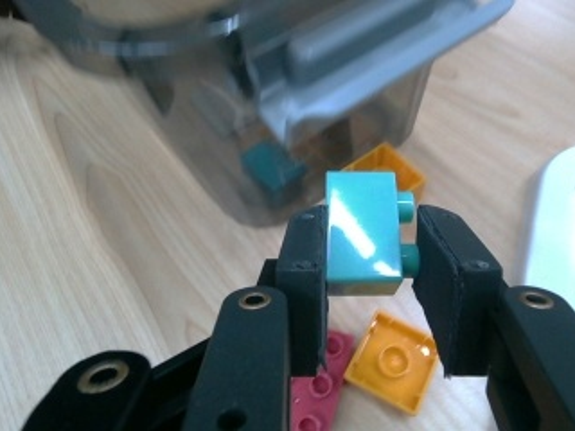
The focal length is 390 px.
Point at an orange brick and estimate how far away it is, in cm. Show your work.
Pixel: (398, 358)
Edges: (358, 343), (430, 380)
Apparent span = sqrt((430 - 358)^2 + (380 - 343)^2) = 81 px
True span ≈ 3.2 cm
Distance from the camera = focal length * true span / apparent span = 390 * 3.2 / 81 = 15.4 cm
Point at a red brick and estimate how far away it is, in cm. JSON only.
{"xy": [320, 395], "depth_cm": 15.5}
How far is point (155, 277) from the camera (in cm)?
19.8
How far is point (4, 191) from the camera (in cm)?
23.2
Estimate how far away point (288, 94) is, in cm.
11.8
